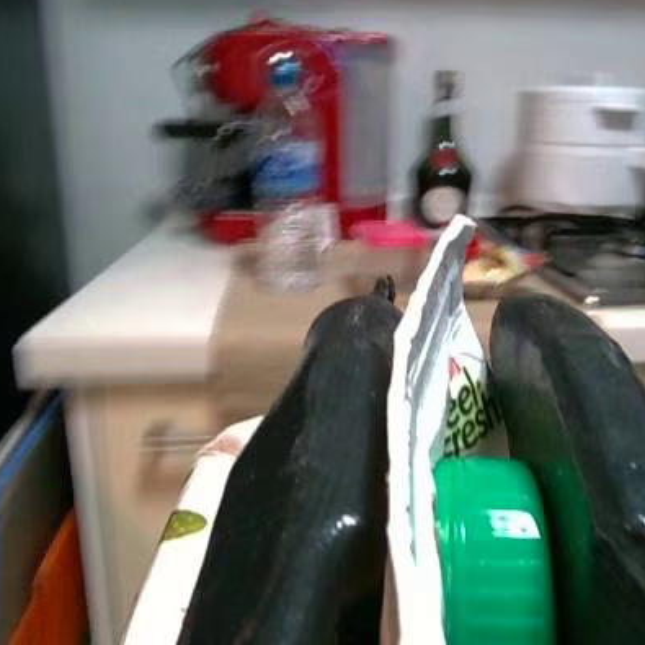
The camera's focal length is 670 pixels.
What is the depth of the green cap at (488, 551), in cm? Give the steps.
Actual size ≈ 1.1 cm
Edges: (440, 556), (548, 547)
Size in pixels = sqrt((548 - 440)^2 + (556 - 547)^2) = 108 px
Distance = focal length * actual size / size in pixels = 670 * 1.1 / 108 = 6.8 cm
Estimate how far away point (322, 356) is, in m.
0.07
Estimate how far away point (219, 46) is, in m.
0.80
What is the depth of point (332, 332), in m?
0.08
